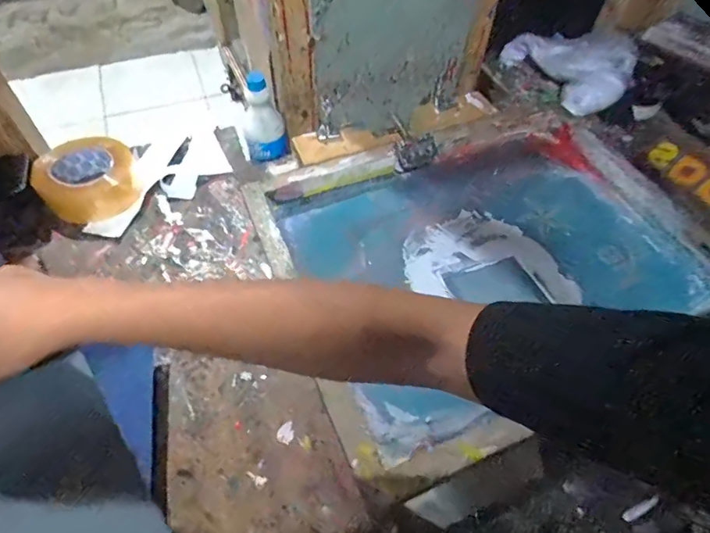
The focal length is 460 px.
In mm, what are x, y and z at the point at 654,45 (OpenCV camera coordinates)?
(438, -323, 667)

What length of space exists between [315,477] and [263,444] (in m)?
0.07

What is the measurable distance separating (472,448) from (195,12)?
2.33 m

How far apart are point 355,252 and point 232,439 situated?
27.6 cm

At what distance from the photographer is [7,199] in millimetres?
606

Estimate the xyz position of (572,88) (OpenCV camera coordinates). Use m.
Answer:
(0.351, -0.287, 0.738)

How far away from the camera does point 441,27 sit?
0.79 metres

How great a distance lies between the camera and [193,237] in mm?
635

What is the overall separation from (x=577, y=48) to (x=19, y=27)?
8.272ft

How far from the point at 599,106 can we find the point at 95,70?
6.154 feet

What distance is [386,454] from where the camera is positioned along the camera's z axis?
46.6cm

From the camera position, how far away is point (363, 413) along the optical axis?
484mm

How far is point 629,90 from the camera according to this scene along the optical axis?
0.71 metres

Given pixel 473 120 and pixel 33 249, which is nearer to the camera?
pixel 33 249

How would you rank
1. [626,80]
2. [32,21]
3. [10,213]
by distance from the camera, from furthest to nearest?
[32,21] → [626,80] → [10,213]

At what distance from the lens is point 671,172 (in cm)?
61.7

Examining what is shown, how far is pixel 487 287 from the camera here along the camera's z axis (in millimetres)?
582

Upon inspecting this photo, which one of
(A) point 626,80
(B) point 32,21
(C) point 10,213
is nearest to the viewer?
(C) point 10,213

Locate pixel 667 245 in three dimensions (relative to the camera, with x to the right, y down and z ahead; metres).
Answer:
(0.406, -0.028, 0.593)

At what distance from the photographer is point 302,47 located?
2.328ft

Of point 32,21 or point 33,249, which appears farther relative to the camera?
point 32,21

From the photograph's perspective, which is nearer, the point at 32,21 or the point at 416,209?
the point at 416,209

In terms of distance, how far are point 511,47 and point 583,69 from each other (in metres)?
0.17
